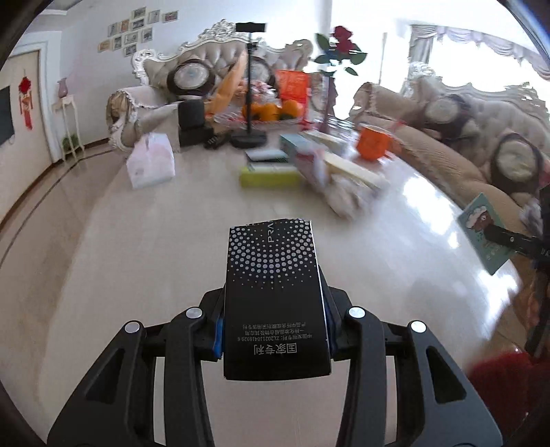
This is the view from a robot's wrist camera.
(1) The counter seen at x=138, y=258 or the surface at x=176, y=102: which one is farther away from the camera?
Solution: surface at x=176, y=102
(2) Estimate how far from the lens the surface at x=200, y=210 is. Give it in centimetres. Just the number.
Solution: 29.4
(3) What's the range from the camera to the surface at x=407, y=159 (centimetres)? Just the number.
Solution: 88.3
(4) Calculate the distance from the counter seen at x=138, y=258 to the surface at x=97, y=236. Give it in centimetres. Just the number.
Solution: 10.4
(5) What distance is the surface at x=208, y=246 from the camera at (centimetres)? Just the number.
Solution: 24.1
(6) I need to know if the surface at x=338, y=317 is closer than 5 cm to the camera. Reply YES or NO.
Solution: NO
